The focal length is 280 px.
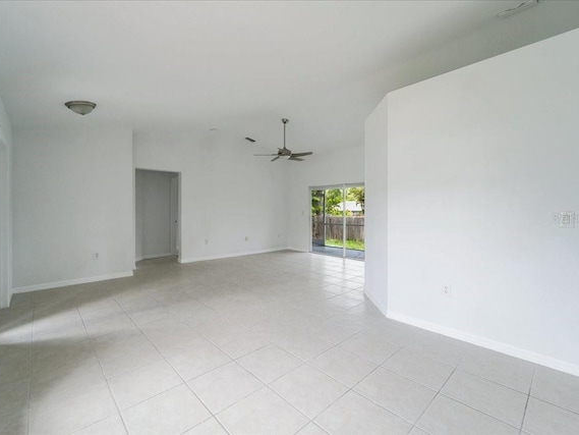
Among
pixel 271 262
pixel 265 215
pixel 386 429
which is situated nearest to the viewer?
pixel 386 429

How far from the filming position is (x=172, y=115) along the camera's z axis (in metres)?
4.82

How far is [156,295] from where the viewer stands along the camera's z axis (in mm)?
4196

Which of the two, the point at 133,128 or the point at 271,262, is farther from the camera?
the point at 271,262

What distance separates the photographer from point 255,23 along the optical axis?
2518 millimetres

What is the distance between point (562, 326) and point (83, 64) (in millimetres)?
5076

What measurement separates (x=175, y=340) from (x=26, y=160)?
13.2 feet

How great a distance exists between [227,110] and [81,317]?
3.89 metres

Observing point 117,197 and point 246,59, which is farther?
point 117,197

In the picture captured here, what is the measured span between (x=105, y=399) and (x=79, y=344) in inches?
44.2

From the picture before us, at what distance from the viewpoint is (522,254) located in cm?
260

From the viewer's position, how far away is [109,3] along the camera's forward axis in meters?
2.03

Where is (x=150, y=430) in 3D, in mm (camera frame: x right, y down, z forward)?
(-855, 1300, 1647)

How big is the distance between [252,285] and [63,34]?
397 centimetres

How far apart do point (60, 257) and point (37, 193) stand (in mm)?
1130

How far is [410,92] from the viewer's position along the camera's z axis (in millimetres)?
3247

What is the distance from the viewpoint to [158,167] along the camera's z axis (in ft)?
20.3

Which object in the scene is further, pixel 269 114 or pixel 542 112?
pixel 269 114

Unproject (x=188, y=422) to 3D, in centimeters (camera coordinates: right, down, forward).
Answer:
(-64, 130, 172)

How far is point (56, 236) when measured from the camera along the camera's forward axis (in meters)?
4.54

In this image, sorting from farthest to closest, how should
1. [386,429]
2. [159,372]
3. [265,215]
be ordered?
[265,215], [159,372], [386,429]

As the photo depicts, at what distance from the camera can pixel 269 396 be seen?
6.49 feet

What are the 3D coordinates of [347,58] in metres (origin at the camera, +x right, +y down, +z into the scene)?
(0.69, -1.92, 3.37)
